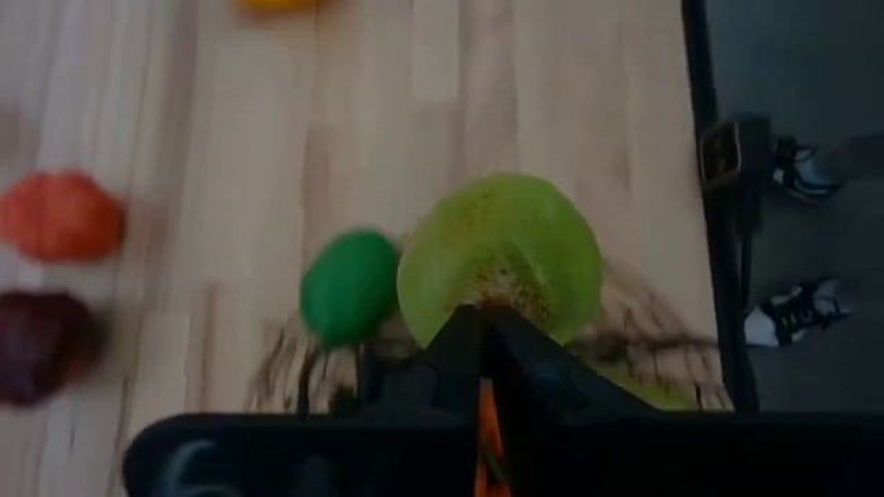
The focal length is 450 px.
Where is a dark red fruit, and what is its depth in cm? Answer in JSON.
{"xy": [50, 333], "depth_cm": 31.6}
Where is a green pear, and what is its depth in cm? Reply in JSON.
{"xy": [502, 247], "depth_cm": 13.2}
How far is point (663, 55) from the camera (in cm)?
39.6
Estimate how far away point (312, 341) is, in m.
0.353
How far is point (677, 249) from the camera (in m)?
0.365
